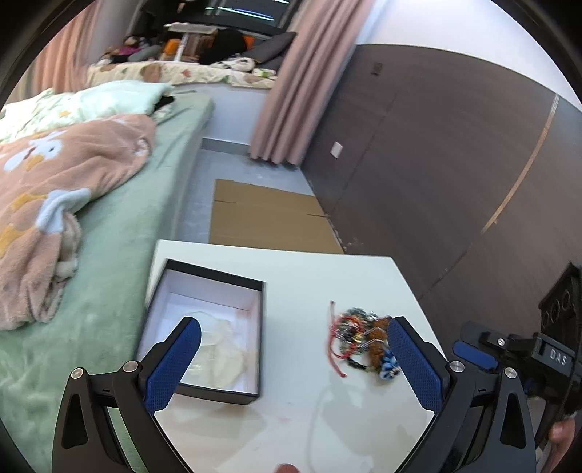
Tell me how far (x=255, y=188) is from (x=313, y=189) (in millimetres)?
436

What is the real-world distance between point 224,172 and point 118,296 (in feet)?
4.316

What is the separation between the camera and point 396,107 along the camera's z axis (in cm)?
83.9

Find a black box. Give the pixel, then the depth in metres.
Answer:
[254,396], 0.144 metres

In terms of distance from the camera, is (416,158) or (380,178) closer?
(416,158)

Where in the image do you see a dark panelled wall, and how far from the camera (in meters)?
(436,153), 0.670 meters

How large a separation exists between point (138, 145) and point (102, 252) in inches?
11.80

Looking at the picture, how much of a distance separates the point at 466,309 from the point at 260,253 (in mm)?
662

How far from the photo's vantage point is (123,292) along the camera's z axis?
208 millimetres

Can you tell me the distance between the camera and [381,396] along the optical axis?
23.1cm

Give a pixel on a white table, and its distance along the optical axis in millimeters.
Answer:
(327, 276), 351 millimeters

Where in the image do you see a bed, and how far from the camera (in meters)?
(138, 203), 0.314 meters

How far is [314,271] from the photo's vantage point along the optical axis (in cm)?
34.8

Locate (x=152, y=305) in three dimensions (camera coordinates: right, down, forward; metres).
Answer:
(-0.125, 0.047, 0.167)

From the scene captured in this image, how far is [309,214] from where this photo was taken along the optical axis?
1.335 meters

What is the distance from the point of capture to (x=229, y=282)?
0.724ft

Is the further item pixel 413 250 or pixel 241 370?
pixel 413 250

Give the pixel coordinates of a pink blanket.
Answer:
(54, 181)

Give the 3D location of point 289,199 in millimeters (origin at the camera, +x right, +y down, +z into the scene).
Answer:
(-20, -338, 1378)

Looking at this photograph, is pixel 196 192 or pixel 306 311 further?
pixel 196 192

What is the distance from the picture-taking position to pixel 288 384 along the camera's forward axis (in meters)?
0.213

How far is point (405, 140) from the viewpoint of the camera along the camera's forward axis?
810 mm
